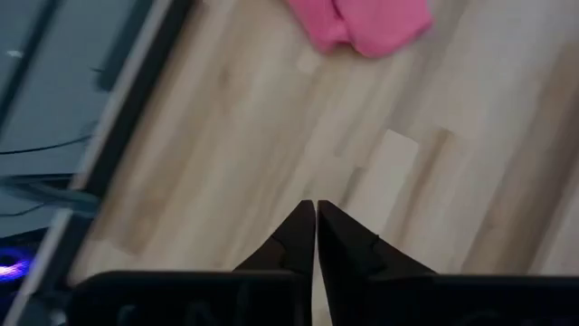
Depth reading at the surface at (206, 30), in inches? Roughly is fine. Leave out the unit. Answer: 13
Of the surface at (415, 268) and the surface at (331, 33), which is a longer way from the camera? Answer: surface at (331, 33)
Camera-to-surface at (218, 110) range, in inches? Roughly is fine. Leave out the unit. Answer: 13
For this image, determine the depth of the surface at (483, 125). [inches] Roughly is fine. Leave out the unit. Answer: 12
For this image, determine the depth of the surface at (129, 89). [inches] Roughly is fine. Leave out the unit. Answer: 12
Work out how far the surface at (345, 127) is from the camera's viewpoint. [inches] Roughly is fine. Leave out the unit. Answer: 13
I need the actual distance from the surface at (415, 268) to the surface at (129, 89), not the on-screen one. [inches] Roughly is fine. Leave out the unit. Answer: 14
